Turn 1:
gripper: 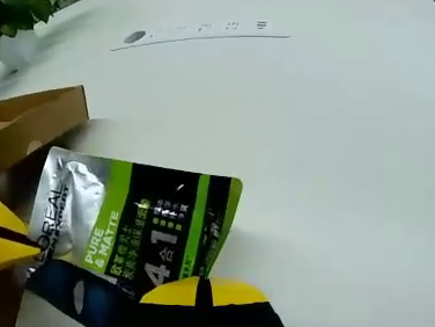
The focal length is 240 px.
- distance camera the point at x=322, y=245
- 143 mm
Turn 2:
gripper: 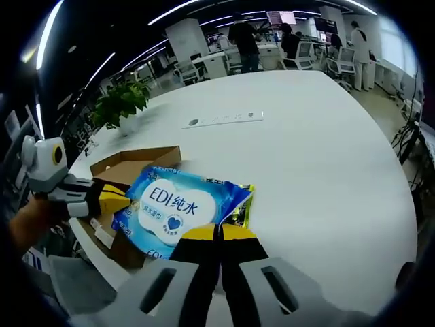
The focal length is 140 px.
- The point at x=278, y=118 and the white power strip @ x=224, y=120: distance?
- 181 mm
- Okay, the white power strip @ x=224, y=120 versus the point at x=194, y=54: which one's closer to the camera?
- the white power strip @ x=224, y=120
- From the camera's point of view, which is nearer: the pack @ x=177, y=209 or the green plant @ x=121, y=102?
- the pack
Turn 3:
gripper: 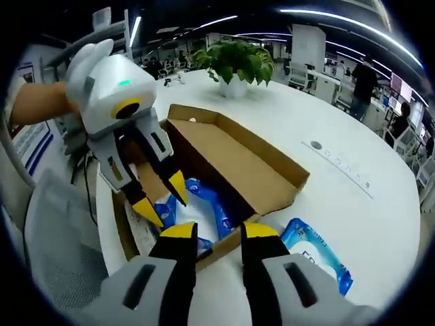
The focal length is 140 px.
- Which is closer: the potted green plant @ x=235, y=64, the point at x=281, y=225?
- the point at x=281, y=225
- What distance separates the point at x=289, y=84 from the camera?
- 2651 mm
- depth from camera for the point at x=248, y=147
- 332 mm
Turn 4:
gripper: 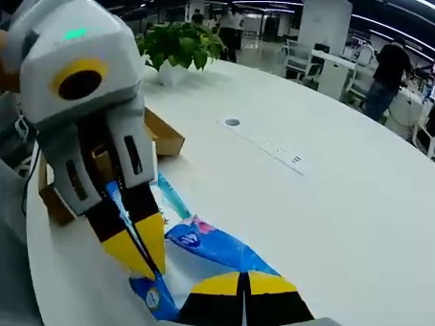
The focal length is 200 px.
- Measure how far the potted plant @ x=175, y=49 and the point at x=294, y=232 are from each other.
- 743 mm
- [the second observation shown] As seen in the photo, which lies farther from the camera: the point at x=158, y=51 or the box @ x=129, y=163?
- the point at x=158, y=51
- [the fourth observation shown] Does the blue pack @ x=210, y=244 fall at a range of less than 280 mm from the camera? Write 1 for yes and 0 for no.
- 1
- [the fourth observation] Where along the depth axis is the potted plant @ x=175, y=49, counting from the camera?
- 686 mm
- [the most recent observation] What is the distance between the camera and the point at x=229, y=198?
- 344 mm
